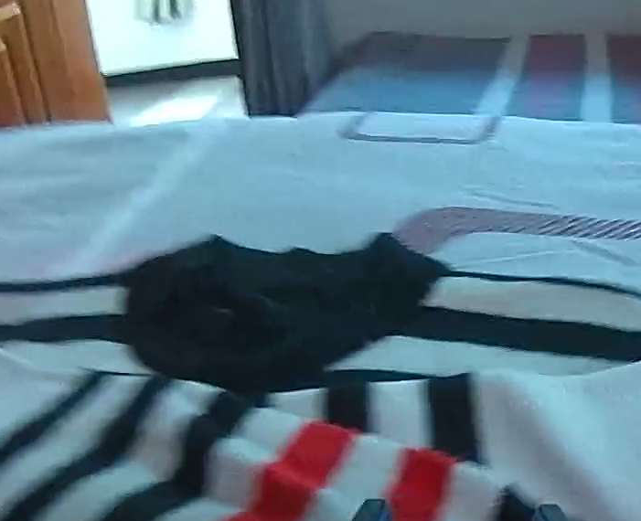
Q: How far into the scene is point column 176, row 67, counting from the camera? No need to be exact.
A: about 360 cm
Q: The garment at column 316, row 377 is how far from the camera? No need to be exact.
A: about 27 cm
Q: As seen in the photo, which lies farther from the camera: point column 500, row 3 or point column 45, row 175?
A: point column 500, row 3
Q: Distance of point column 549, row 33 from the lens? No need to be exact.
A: about 174 cm
